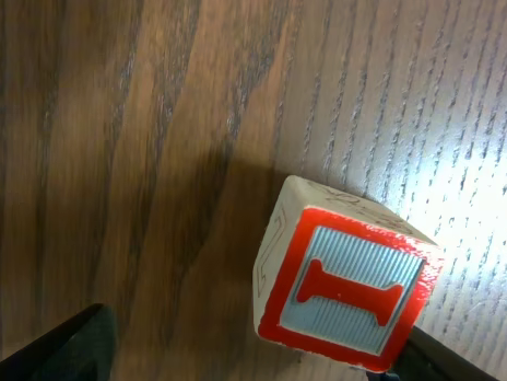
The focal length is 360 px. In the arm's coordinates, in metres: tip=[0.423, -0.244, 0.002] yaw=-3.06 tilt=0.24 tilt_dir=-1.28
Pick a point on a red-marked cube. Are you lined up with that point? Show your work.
Red-marked cube: pixel (346, 269)
Going straight down, the gripper lands at: (234, 307)
Gap right in the image: about 0.023 m
Gap up in the image: about 0.024 m
Image right, in the arm's axes = (cos(yaw), sin(yaw)) = (cos(-3.06), sin(-3.06)) = (-0.997, -0.082)
Image up, in the arm's axes = (-sin(yaw), cos(yaw)) = (0.082, -0.997)
Move = gap right * image right + gap up * image up = 0.023 * (-0.997, -0.082) + 0.024 * (0.082, -0.997) = (-0.021, -0.026) m
Target = tip + move = (0.423, -0.244) + (-0.021, -0.026) = (0.402, -0.270) m
Distance to move = sqrt((-0.021)^2 + (-0.026)^2) = 0.033 m
Lined up (within 0.02 m)? 0.033 >= 0.02, so no
